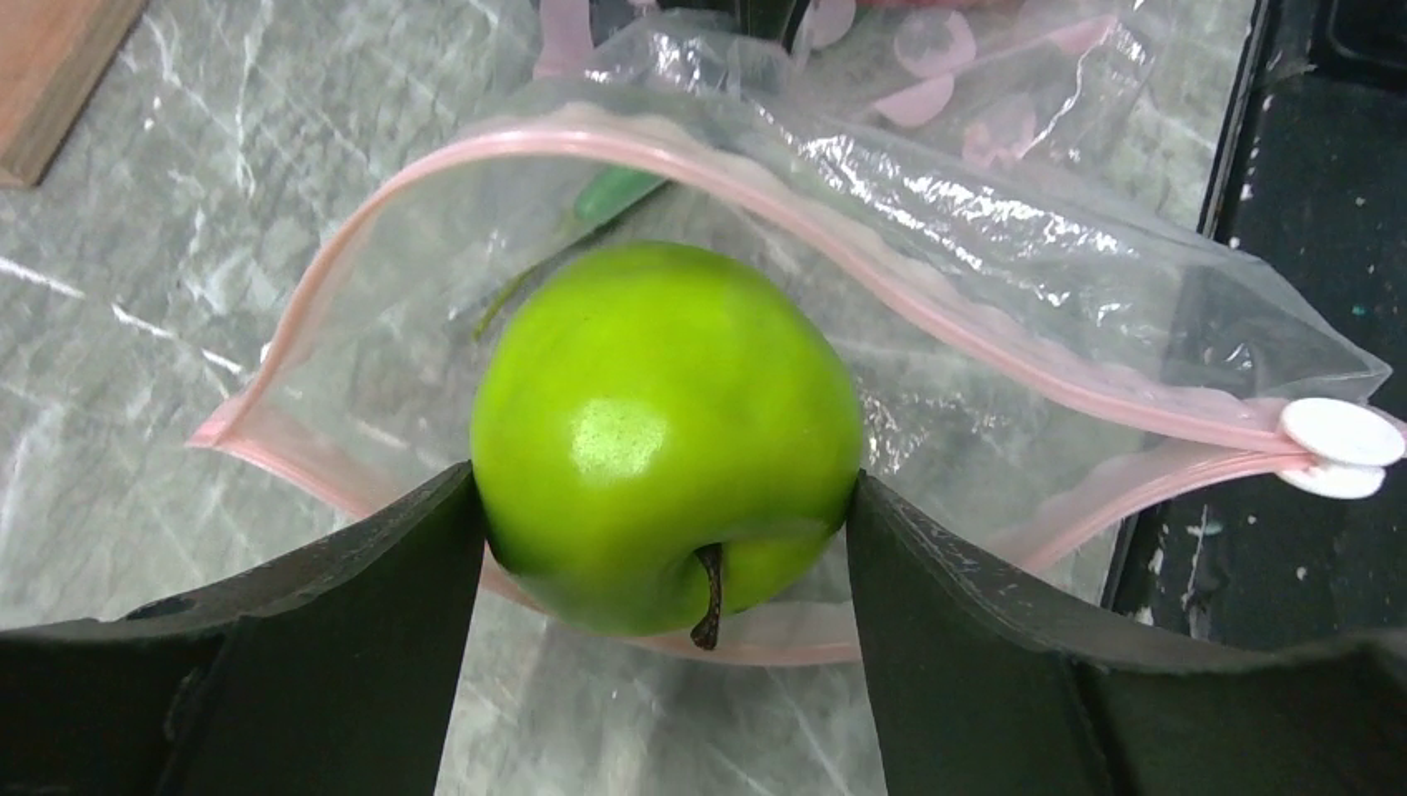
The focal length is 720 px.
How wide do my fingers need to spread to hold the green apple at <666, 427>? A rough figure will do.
7cm
